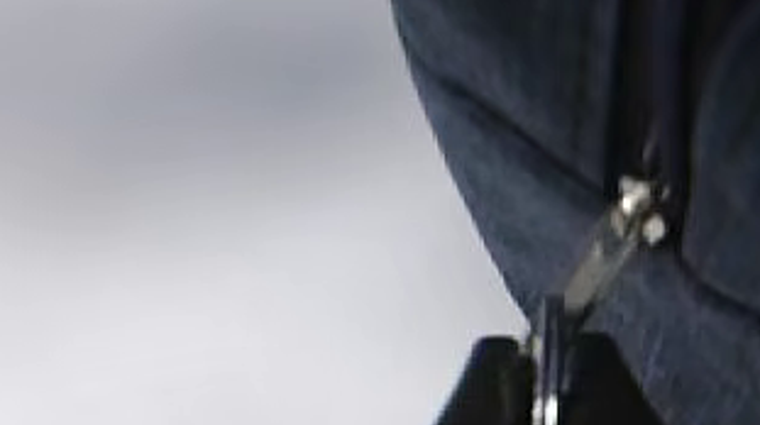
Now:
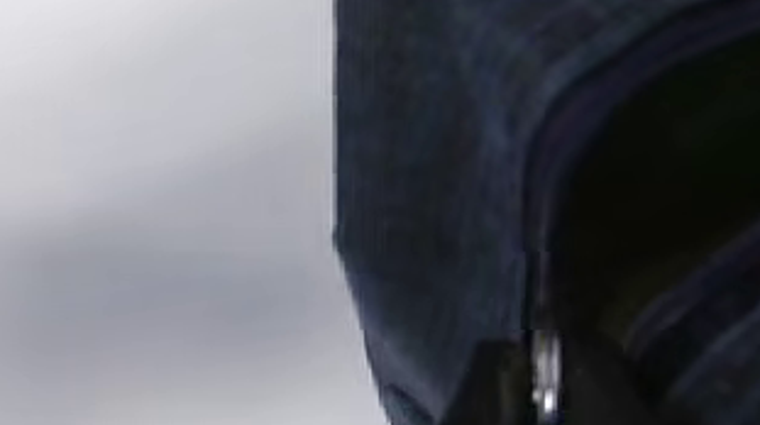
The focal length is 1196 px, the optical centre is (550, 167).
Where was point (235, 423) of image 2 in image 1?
[251, 207]
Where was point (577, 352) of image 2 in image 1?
on the gripper
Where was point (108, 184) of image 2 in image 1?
out of view
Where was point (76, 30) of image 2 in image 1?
out of view
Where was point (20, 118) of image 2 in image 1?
out of view
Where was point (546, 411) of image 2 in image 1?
on the gripper
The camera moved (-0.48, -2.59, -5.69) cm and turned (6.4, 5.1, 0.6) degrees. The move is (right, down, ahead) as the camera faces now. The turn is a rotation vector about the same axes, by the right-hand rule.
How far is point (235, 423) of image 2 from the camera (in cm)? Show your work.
Match in image 1: (251, 207)
Lens distortion: small
Corrected for the turn = (251, 207) rotated by (-6.4, -5.1, -0.6) degrees = (132, 349)
Parallax in x = 132 - 235 = -103 px
Pixels from centre = 132 - 550 = -418 px
Depth = (focal length * move right - pixels from centre * move ahead) / parallax = (1196 * (-0.48) - (-418) * (-5.69)) / (-103) = (-574.08 - 2378.42) / (-103) = -2952.5 / (-103) = 28.7 cm
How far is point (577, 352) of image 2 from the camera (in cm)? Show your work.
Match in image 1: it moves with the camera, so can't triangulate
Estimated depth ≈ 11.2 cm
